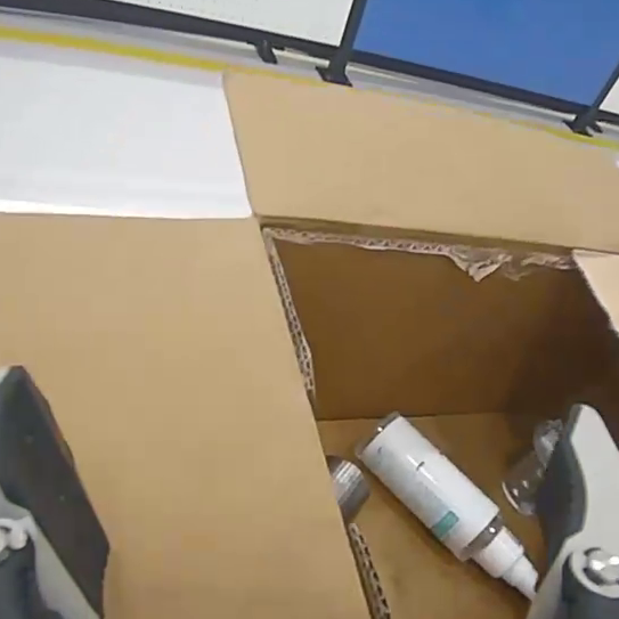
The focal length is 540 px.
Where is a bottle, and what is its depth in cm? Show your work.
Pixel: (438, 495)
Opposite edges: (433, 534), (477, 489)
Size in the image = √((477 - 433)² + (534 - 489)²) = 63 px
Real size ≈ 3.8 cm
Depth = focal length × real size / size in the image = 540 × 3.8 / 63 = 32.6 cm
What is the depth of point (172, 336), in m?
0.193
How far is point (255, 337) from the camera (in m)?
0.200
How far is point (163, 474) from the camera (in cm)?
15.9
